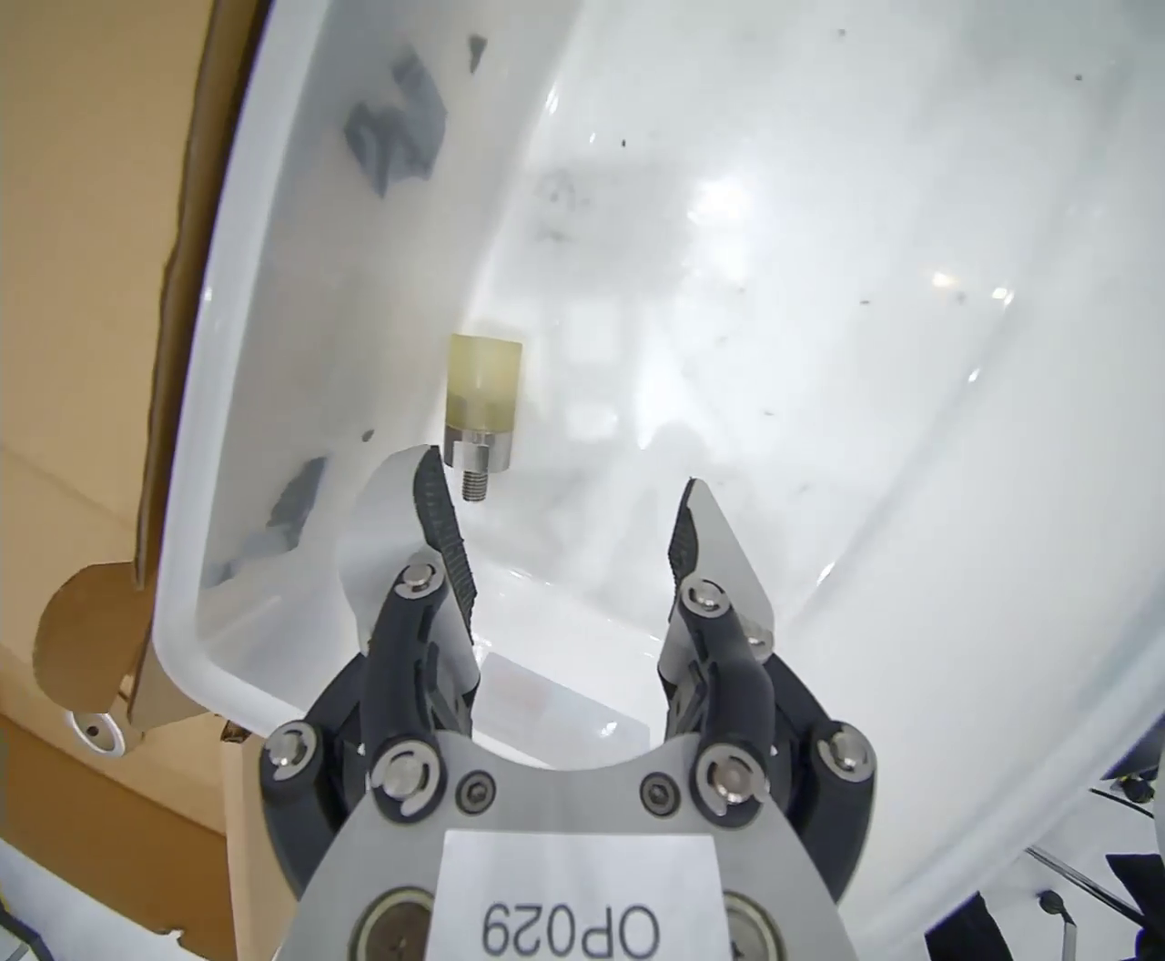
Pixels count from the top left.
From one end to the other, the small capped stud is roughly 0.06 metres.
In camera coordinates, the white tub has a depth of 0.09 metres.
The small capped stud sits 0.15 metres from the camera.
